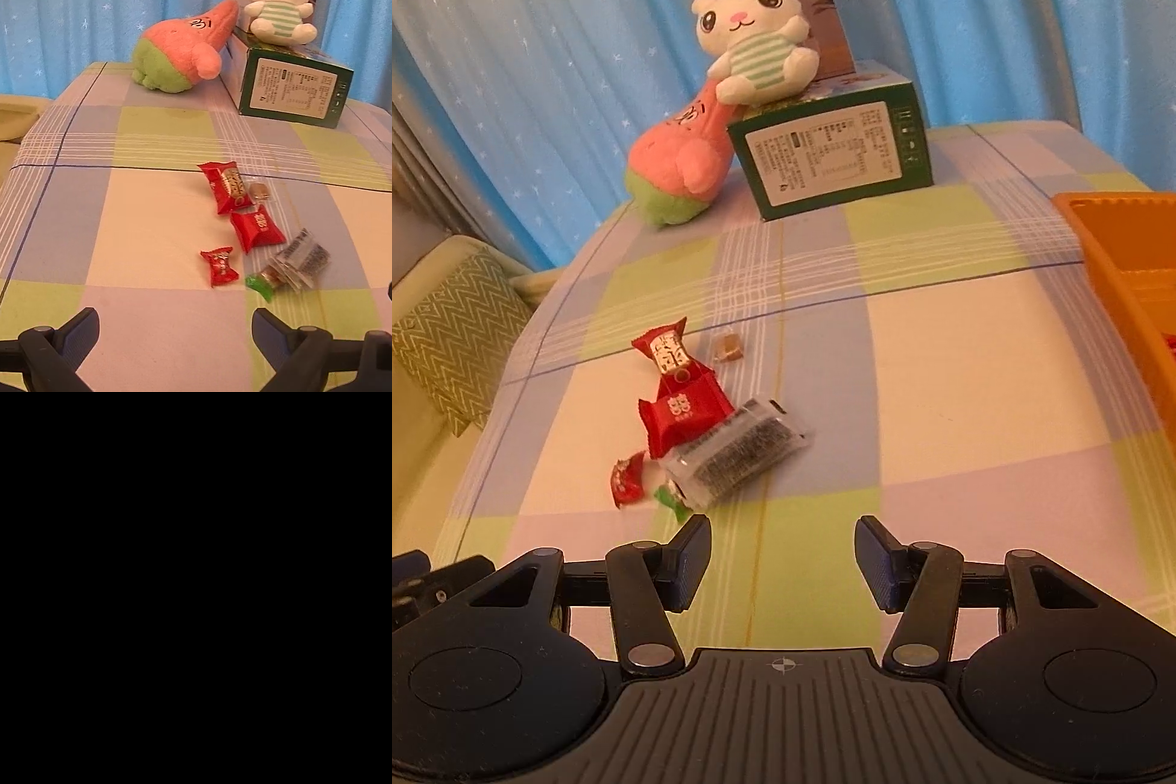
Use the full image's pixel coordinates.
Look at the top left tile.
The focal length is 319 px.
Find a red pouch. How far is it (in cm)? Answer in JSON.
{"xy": [256, 227], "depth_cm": 30.3}
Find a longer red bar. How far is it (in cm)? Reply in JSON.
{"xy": [227, 186], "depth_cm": 33.9}
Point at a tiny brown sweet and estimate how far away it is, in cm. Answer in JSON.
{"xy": [260, 190], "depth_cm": 37.2}
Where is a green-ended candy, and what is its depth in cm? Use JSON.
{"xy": [264, 282], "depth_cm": 28.2}
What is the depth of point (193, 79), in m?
0.521
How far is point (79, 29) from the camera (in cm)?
82.0
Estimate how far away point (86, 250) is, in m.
0.302
